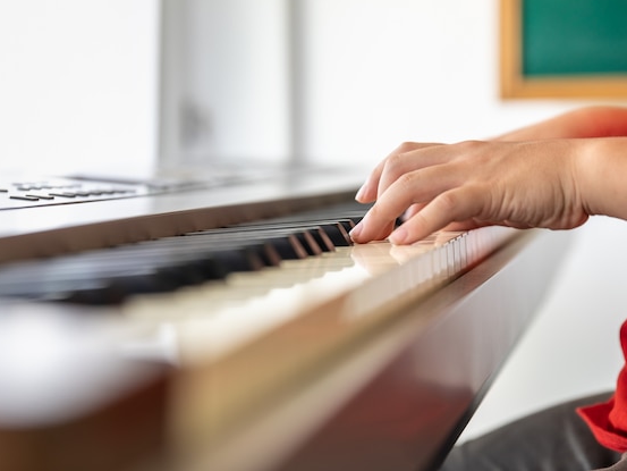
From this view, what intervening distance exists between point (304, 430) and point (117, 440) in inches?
3.7

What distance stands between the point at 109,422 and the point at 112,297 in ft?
0.38

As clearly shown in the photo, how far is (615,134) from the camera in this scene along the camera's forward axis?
1.02m

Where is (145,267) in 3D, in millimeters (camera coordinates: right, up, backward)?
(-75, -14, -407)

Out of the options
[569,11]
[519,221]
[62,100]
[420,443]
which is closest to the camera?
[420,443]

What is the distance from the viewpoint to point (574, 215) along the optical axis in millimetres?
660

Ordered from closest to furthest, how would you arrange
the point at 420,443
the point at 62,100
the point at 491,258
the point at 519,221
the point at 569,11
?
the point at 420,443
the point at 519,221
the point at 491,258
the point at 62,100
the point at 569,11

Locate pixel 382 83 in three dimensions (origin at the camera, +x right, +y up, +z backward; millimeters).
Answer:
(172, 378, -2274)

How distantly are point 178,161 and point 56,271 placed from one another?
1.39m

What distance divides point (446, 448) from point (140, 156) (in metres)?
1.36

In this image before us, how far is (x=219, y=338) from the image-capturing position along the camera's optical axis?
0.29 metres

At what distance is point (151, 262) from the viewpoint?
0.43m

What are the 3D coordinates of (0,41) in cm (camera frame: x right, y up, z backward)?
(-50, 31, -145)

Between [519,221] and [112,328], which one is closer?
[112,328]

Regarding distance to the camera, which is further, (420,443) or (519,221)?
(519,221)

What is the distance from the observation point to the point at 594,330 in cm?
214

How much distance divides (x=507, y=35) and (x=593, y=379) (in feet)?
2.69

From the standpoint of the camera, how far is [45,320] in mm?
301

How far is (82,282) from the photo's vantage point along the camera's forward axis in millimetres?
376

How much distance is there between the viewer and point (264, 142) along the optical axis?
89.6 inches

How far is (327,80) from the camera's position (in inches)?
91.7

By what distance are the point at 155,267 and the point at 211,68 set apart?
1824 mm

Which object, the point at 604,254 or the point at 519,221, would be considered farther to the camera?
the point at 604,254
